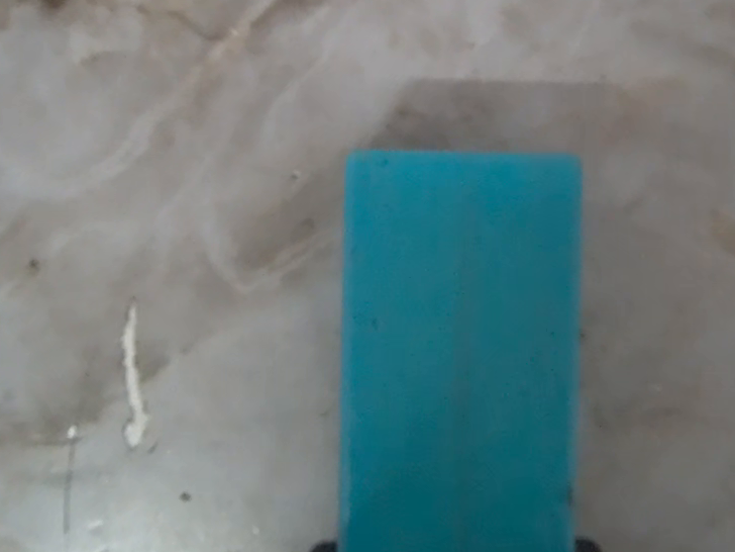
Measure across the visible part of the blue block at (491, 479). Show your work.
True size ≈ 2.8 cm
Edges: (343, 476), (572, 481)
Size in the image = √((572 - 343)² + (481 - 476)²) = 229 px
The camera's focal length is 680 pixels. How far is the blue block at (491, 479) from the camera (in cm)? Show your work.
Distance = focal length × true size / size in the image = 680 × 2.8 / 229 = 8.3 cm
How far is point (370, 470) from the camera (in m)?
0.08
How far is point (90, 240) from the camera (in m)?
0.10
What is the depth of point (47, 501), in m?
0.10
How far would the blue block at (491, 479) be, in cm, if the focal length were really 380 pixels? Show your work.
Distance = focal length × true size / size in the image = 380 × 2.8 / 229 = 4.6 cm
